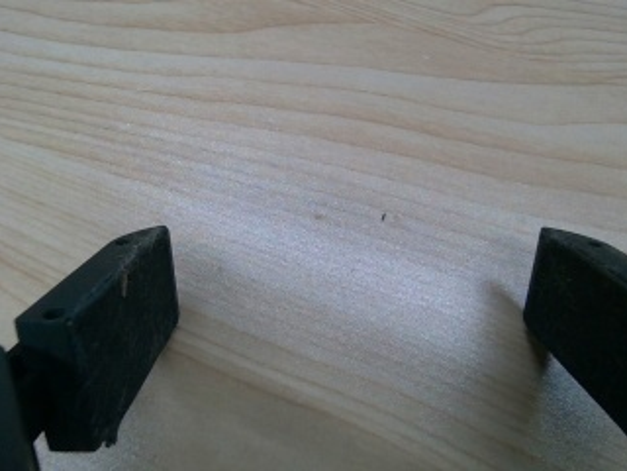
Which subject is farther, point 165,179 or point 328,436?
point 165,179

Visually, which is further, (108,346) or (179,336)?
(179,336)

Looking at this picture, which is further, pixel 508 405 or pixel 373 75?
pixel 373 75

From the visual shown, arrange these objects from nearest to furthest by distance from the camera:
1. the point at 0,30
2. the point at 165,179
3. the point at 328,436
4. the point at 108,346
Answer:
the point at 108,346 < the point at 328,436 < the point at 165,179 < the point at 0,30

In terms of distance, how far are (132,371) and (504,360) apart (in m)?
0.077

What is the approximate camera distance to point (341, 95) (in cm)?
13.1

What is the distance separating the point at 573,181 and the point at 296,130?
0.079 meters

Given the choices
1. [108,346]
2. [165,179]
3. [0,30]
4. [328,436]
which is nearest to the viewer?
[108,346]

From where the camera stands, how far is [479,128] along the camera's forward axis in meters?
0.125

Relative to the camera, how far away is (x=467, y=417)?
0.090 metres

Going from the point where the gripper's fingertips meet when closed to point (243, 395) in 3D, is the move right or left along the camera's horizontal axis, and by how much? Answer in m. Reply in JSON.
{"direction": "left", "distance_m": 0.025}

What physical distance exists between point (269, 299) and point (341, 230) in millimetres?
26

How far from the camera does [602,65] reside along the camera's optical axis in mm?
136

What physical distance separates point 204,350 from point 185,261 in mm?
23

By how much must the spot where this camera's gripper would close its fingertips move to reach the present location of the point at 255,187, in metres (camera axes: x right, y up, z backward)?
(-0.025, 0.019, -0.003)

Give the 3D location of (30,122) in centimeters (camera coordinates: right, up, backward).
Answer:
(-8.4, 3.3, -12.6)

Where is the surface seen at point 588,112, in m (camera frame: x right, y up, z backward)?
(0.083, 0.037, -0.127)

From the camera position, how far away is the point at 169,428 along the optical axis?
8.9 cm

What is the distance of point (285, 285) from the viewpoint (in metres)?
0.103

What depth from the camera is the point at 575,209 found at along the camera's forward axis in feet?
0.368

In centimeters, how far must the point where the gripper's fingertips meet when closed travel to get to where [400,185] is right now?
2.5

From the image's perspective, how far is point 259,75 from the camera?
0.135 meters

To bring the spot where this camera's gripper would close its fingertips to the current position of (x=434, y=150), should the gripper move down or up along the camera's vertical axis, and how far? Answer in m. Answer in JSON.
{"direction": "up", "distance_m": 0.031}

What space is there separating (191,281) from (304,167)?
0.043m

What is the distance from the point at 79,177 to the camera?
117mm

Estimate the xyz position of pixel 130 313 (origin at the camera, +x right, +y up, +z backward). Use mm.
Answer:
(-30, -13, -70)
